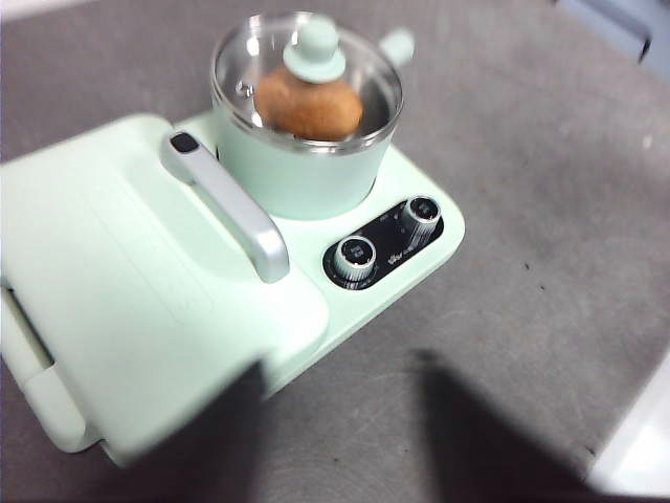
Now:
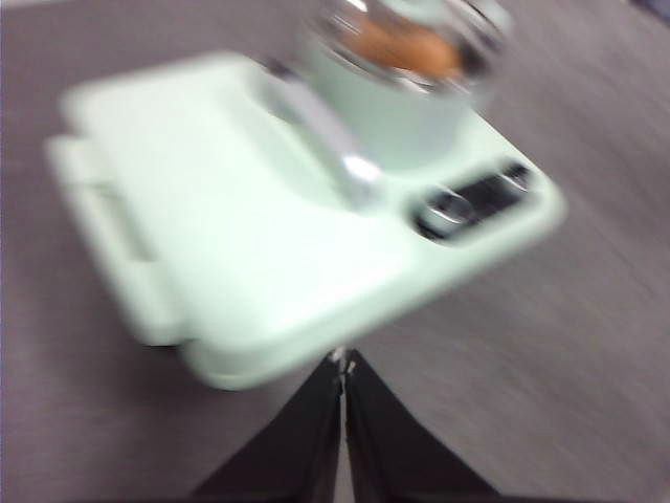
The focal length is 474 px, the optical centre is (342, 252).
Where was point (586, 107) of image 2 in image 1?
[493, 114]
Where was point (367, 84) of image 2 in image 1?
[268, 149]
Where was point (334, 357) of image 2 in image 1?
on the gripper
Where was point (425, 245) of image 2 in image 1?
[342, 295]
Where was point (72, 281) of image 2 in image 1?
out of view
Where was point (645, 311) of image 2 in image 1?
[549, 320]
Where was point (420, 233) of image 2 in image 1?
[336, 282]
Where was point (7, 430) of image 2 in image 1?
out of view
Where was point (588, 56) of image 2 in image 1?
[494, 56]
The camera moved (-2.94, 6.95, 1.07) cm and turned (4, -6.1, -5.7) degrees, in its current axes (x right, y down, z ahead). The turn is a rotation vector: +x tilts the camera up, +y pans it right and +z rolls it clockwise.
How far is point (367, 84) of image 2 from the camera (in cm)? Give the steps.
Match in image 1: (268, 149)
Lens distortion: small
Without the rotation = (268, 149) rotated by (-4, 6.1, 5.7) degrees = (328, 180)
Parallax in y = 180 - 84 = 96 px
Pixels from centre = 180 - 252 = -72 px
Depth = (focal length * move down - pixels from centre * move ahead) / parallax = (474 * 6.95 - (-72) * 1.07) / 96 = (3294.3 - (-77.04)) / 96 = 3371.34 / 96 = 35.1 cm
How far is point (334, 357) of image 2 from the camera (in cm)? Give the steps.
Match in image 1: it moves with the camera, so can't triangulate
Estimated depth: about 11.6 cm
